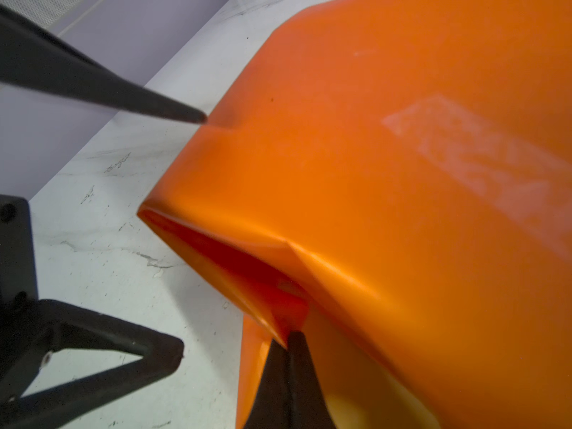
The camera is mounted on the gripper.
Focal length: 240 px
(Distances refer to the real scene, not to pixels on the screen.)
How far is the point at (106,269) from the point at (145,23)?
Somewhere around 18.4 inches.
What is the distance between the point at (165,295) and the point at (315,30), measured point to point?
It's about 7.4 inches.
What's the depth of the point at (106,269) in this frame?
Maybe 9.1 inches.
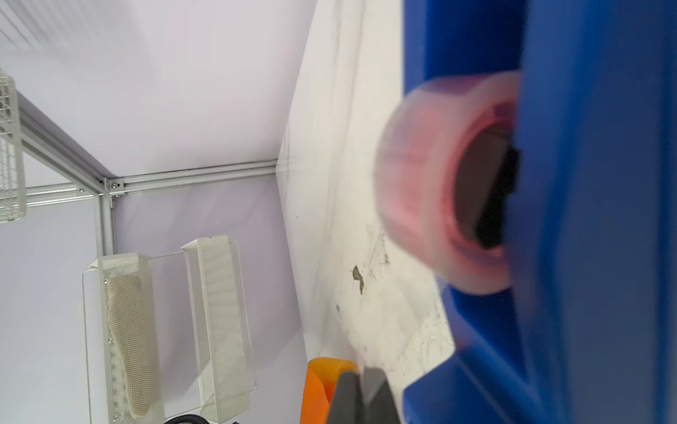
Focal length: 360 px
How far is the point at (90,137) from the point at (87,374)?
Somewhere around 17.6 inches.
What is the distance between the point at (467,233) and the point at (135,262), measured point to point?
It's about 31.2 inches.
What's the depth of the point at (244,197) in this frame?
Maybe 36.4 inches.
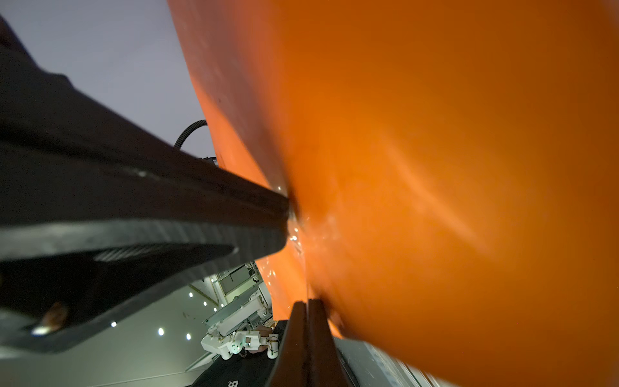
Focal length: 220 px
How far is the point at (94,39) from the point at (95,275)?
Somewhere around 20.7 inches.
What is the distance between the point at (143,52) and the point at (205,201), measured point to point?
It's about 21.8 inches.
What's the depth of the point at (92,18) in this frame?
Maybe 14.5 inches.
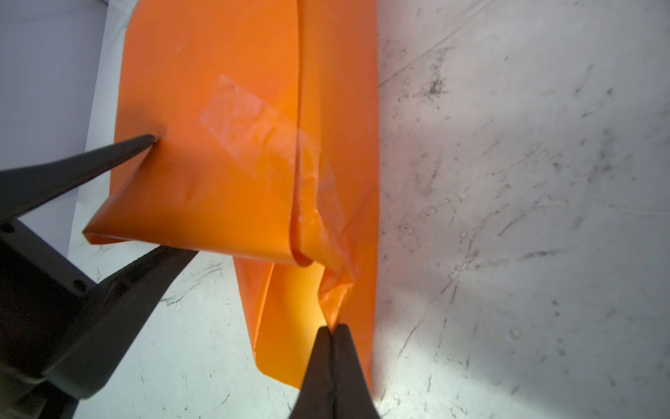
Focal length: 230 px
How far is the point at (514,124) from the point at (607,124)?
Somewhere around 1.1 inches.
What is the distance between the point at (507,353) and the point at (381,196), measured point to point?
It's about 3.4 inches.
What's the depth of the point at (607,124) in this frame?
Maybe 3.6 inches.
